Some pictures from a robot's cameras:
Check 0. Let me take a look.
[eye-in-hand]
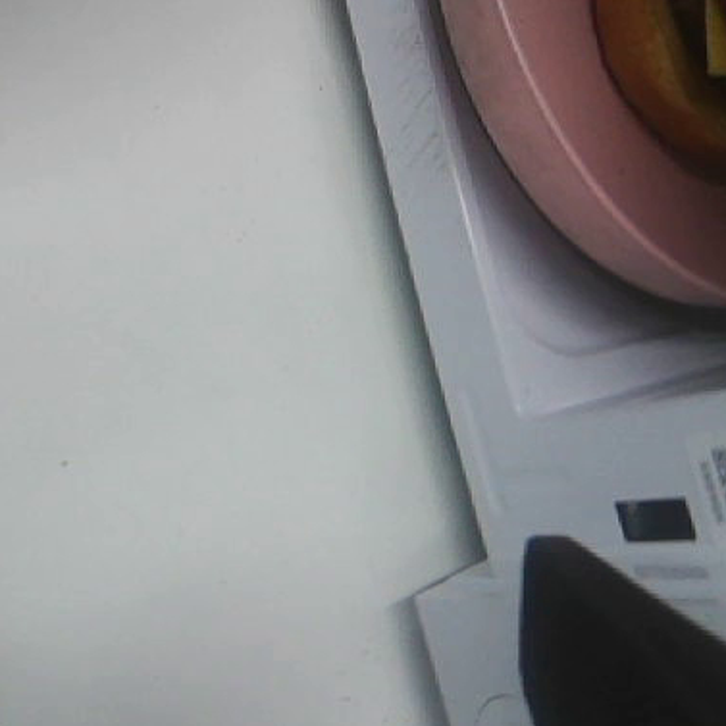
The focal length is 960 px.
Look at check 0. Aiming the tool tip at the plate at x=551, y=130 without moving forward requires 82 mm right and 43 mm up.
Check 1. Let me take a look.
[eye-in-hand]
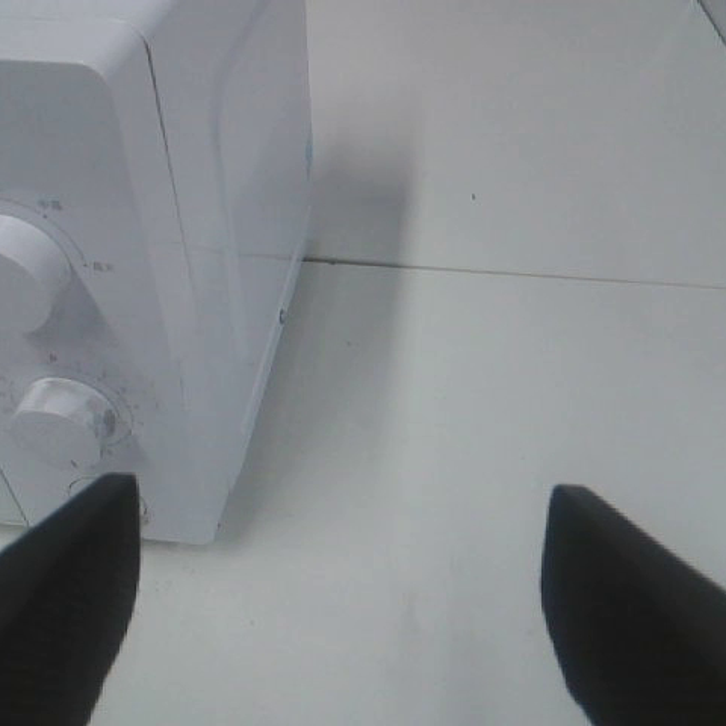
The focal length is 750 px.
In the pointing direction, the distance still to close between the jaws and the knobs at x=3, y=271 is 139 mm.
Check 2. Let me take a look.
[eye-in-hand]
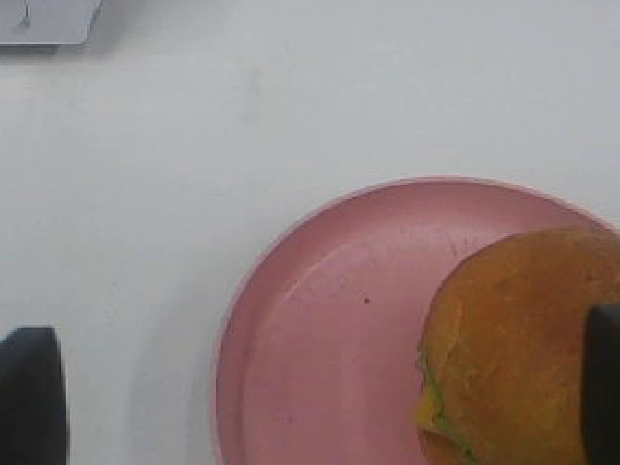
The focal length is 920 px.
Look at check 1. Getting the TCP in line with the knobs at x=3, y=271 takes 111 mm left and 11 mm up.
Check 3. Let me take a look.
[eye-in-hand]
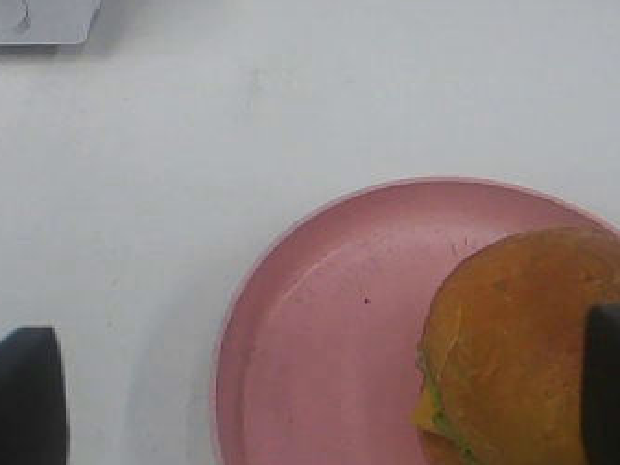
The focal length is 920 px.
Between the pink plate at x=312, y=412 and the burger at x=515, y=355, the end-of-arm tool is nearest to the burger.
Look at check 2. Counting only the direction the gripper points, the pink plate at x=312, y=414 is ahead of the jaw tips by 221 mm.
